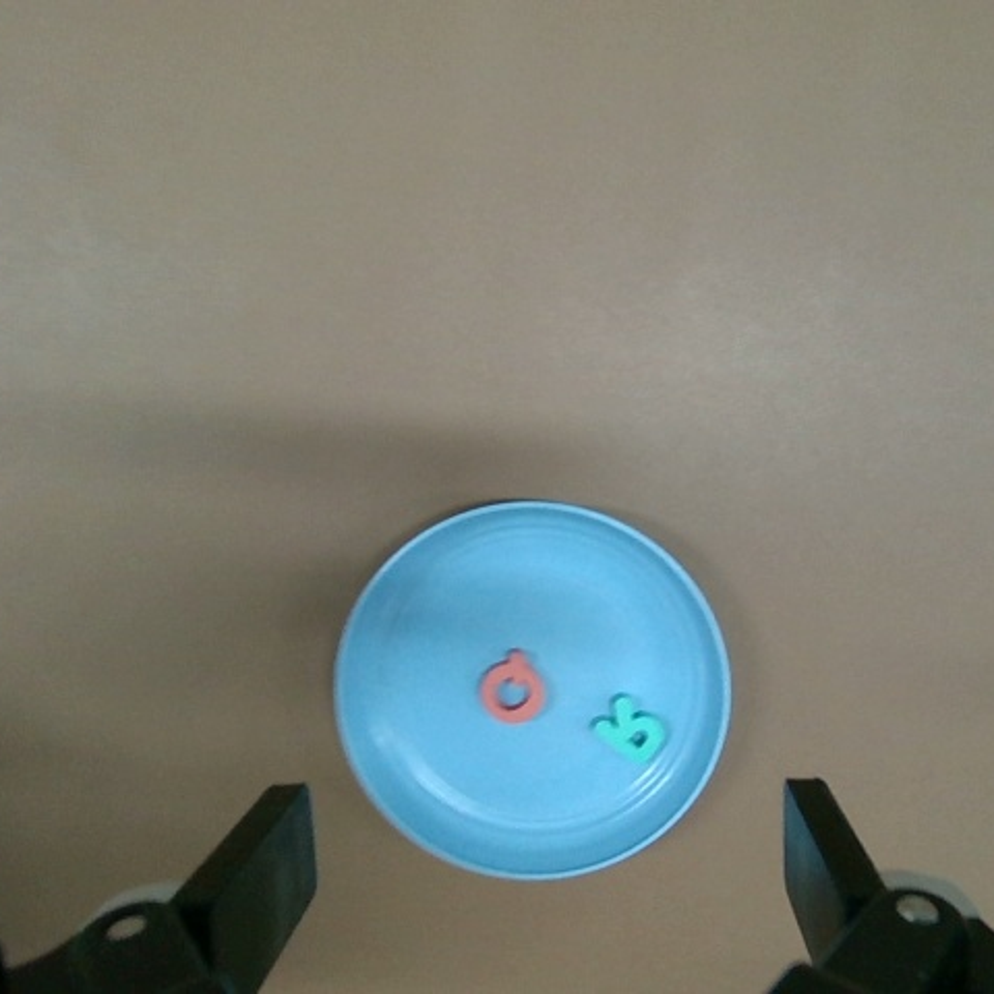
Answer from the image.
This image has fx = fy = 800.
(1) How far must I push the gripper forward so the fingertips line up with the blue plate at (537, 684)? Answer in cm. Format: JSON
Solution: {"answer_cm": 24.5}
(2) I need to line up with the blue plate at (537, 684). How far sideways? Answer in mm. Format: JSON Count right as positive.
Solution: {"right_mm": -21}
